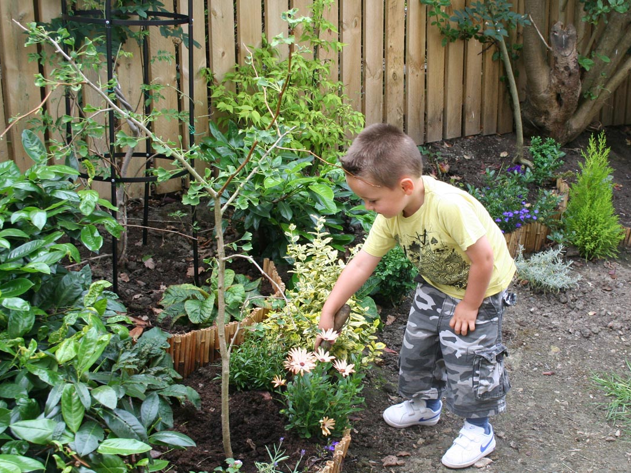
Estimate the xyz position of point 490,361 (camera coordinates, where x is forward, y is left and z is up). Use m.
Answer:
(2.83, -0.77, -0.55)

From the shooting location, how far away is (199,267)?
413cm

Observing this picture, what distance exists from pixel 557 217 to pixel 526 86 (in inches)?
90.1

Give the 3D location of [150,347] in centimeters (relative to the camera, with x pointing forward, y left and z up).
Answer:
(277, 70, -48)

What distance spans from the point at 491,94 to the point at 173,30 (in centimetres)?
436

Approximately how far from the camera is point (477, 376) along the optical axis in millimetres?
2848

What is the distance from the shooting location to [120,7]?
153 inches

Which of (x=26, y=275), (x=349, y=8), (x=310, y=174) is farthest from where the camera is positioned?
(x=349, y=8)

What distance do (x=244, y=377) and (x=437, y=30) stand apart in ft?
16.1

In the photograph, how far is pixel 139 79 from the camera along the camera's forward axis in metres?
4.73

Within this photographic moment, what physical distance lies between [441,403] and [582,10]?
5834mm

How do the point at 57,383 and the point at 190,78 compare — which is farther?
the point at 190,78

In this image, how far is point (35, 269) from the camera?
2250mm

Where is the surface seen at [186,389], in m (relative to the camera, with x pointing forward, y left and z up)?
(2.73, 0.55, -0.65)

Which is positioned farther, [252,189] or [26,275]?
[252,189]

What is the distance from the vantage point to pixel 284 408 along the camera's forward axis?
297 cm

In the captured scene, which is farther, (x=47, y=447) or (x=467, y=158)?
(x=467, y=158)

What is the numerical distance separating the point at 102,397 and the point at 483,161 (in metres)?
5.40

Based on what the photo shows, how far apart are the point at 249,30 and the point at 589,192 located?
9.91 feet

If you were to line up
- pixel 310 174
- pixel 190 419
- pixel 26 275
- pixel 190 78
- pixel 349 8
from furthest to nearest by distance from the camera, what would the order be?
pixel 349 8 > pixel 310 174 > pixel 190 78 > pixel 190 419 > pixel 26 275

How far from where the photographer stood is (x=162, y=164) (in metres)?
4.86

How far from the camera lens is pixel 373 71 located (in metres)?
6.21

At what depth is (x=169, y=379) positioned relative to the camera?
2.73m
